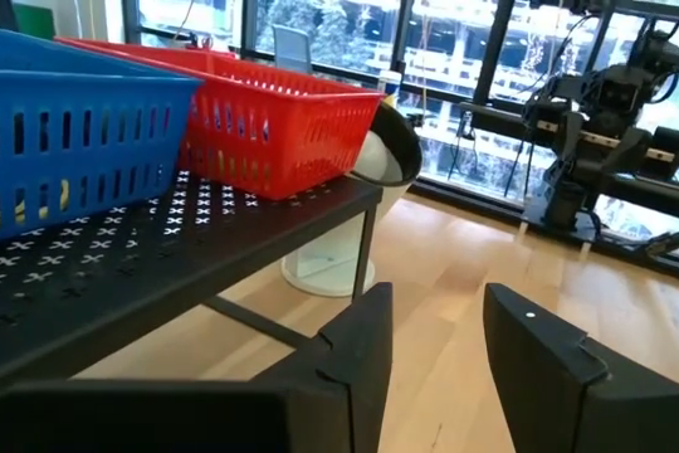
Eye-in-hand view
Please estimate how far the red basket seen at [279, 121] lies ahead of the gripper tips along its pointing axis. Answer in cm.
9.9 centimetres.
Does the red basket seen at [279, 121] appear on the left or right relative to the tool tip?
Left.
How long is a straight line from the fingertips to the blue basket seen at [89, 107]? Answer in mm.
142 millimetres.
